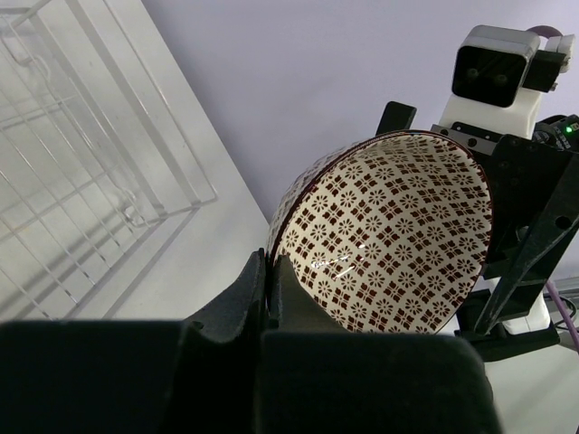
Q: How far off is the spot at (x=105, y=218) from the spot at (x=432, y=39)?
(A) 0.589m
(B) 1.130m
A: (A) 0.589m
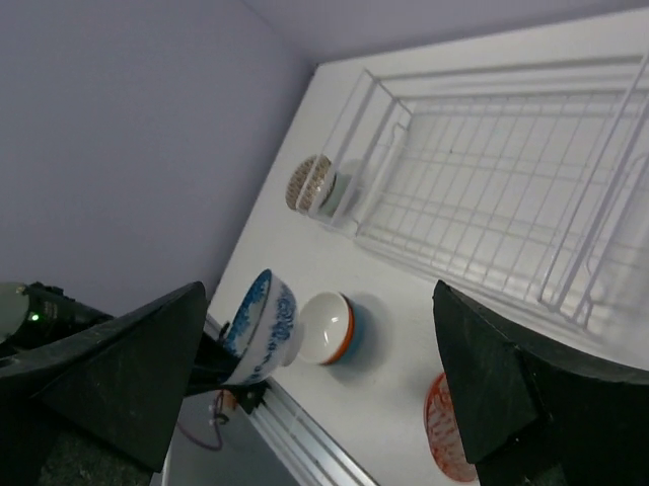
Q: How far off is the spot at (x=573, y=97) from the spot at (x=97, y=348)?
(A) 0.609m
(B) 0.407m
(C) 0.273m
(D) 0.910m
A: (A) 0.609m
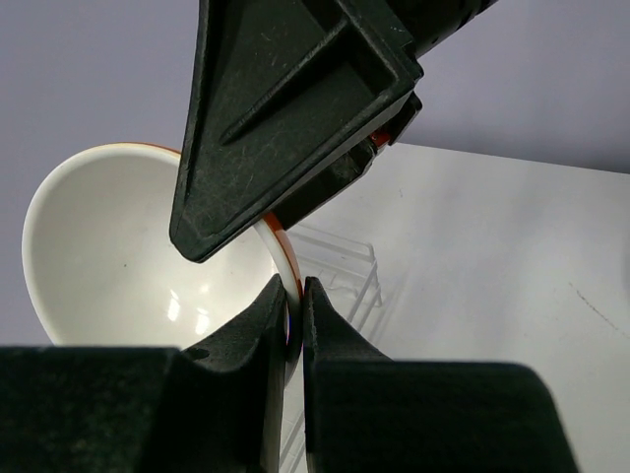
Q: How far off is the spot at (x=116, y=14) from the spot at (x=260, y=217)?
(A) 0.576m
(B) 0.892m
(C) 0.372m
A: (A) 0.576m
